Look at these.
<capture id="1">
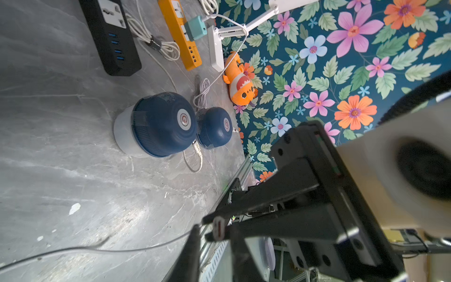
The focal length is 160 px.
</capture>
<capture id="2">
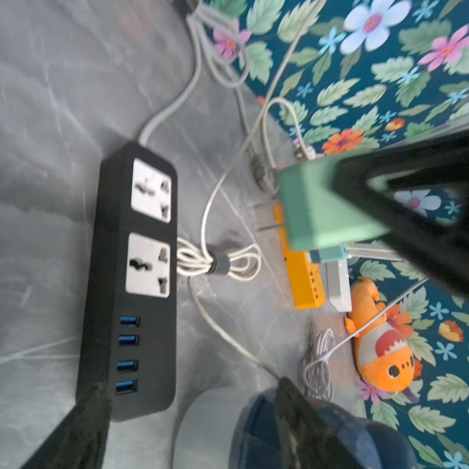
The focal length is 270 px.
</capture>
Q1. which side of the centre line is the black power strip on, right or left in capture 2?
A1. left

